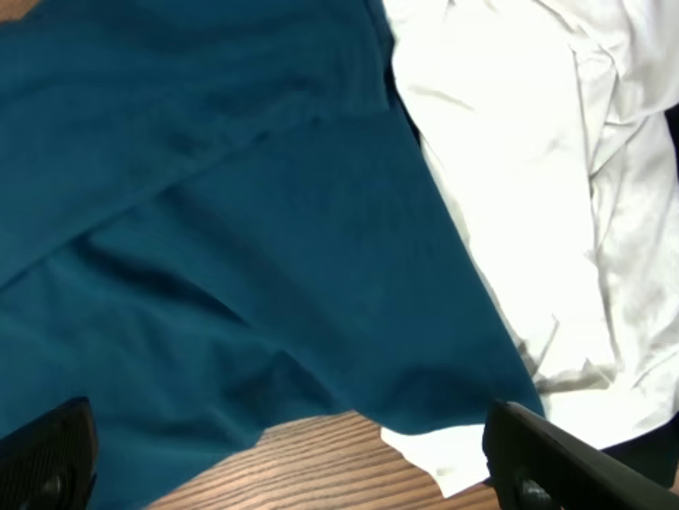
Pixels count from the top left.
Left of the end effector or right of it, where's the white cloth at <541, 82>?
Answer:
Right.
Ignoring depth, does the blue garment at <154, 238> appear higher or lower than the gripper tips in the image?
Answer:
Higher.
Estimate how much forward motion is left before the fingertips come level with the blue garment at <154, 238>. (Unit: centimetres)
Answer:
~20.6 cm.
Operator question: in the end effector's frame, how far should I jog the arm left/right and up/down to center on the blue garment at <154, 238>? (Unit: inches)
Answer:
Left by 3.8 in, down by 1.8 in.
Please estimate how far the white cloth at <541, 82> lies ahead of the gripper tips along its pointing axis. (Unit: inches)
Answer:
~6.5 in.
